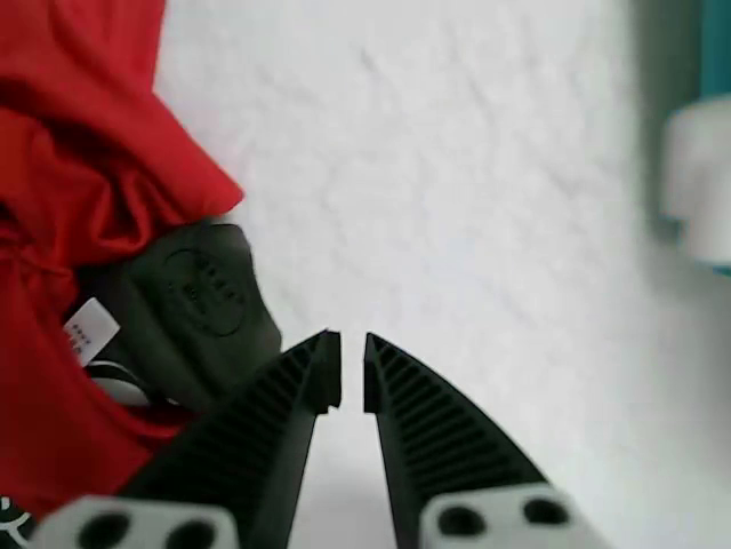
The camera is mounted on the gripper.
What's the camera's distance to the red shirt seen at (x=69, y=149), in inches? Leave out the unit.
6.4

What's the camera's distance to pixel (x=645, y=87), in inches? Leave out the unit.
7.1

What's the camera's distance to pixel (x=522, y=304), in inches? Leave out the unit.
8.1

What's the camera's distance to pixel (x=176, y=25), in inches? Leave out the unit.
7.2

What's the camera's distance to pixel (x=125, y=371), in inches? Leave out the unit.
6.8

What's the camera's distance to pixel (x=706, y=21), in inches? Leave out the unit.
6.4

